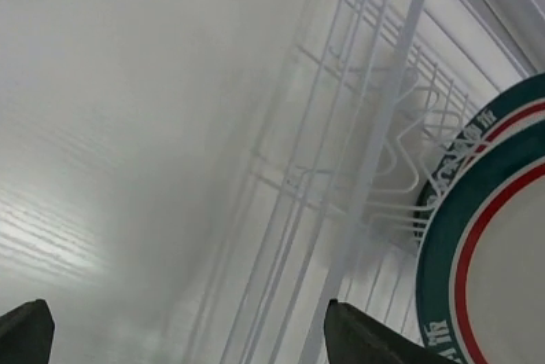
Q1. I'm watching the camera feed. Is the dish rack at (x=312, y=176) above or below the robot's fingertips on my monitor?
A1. In the frame, the dish rack at (x=312, y=176) is above the robot's fingertips.

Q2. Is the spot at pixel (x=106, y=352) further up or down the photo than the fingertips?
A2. In the photo, the spot at pixel (x=106, y=352) appears further down.

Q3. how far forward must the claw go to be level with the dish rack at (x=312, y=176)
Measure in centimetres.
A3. 24.5 centimetres along the approach axis.

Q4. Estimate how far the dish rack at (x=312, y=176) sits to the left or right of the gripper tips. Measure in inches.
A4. About 3.7 inches right.

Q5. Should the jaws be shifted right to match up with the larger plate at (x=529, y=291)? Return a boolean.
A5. true

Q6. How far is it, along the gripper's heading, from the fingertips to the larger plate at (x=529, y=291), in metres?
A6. 0.094 metres along the approach axis.

